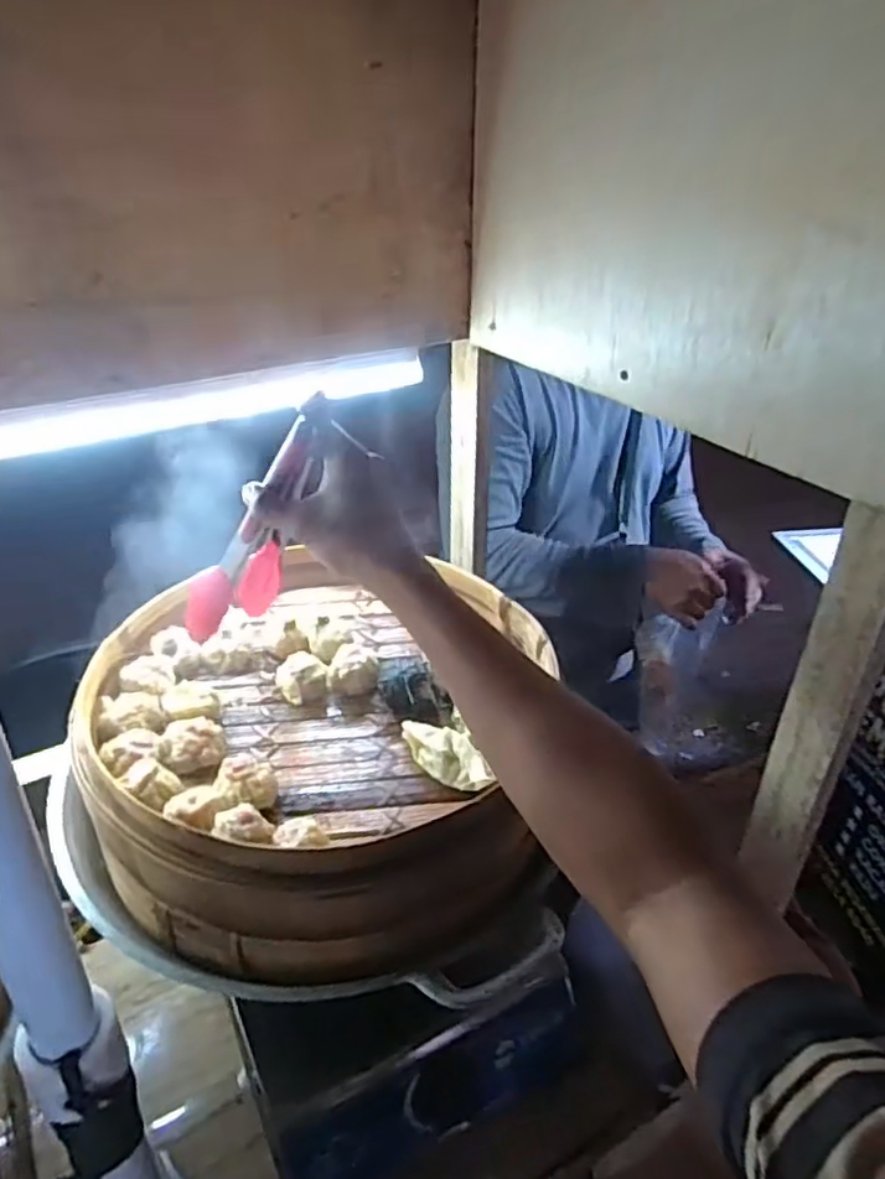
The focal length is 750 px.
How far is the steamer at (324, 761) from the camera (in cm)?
62.4
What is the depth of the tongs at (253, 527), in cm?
57.8
